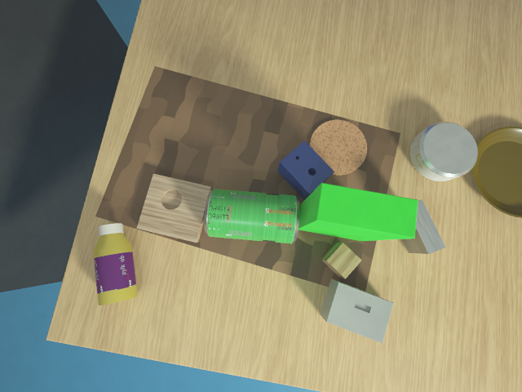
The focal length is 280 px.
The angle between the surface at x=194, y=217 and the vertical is 90 deg.
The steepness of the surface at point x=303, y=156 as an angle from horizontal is 1 deg.
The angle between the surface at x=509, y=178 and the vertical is 90 deg.
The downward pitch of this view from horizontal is 80 deg.
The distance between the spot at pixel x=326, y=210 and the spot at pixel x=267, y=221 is 4 inches.
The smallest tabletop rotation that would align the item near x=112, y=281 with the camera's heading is 11 deg.
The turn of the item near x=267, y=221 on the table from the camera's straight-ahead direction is 86 deg.
